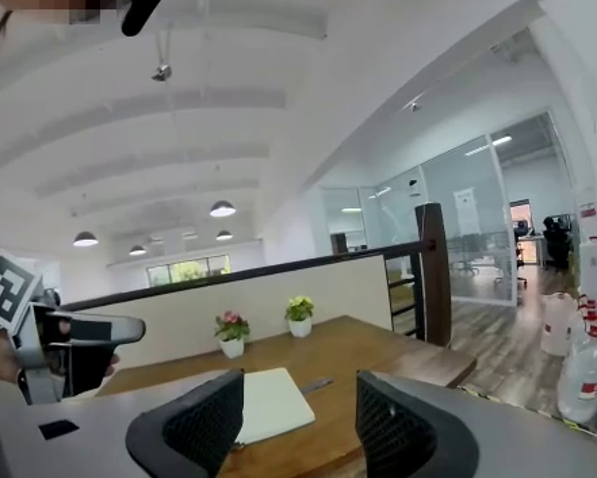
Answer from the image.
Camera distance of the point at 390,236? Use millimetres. 4058 mm
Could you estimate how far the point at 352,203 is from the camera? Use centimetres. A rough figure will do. 422 cm
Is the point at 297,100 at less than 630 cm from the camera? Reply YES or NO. YES
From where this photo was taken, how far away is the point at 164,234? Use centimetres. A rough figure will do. 523 cm
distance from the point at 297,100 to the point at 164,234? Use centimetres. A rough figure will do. 485 cm
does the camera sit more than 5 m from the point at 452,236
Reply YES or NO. NO
